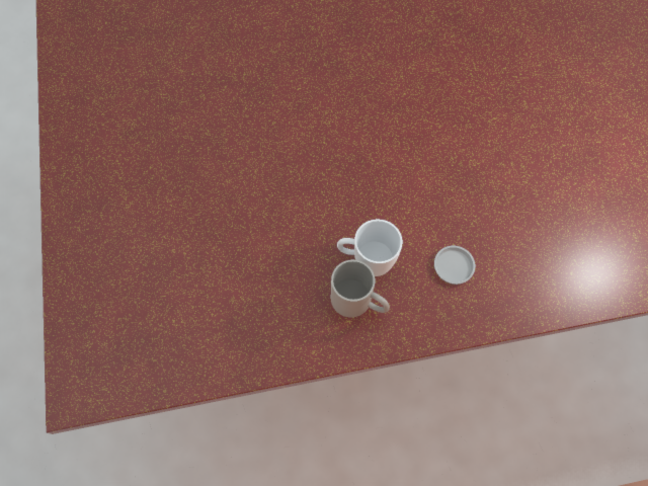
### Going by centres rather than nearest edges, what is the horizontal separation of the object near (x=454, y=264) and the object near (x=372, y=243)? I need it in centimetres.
15

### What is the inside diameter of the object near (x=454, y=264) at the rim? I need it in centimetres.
7

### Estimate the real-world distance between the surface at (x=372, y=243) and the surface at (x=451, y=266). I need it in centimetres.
15

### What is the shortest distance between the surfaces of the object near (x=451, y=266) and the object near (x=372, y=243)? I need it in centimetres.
7

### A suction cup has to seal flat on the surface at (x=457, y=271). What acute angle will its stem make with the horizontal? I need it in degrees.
90

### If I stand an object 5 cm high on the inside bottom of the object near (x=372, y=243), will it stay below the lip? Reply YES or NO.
YES

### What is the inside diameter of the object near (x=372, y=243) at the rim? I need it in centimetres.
8

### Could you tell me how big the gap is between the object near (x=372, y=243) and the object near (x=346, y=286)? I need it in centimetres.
1

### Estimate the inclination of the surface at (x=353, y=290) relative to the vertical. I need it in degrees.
90

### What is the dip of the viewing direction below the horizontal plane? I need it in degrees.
68

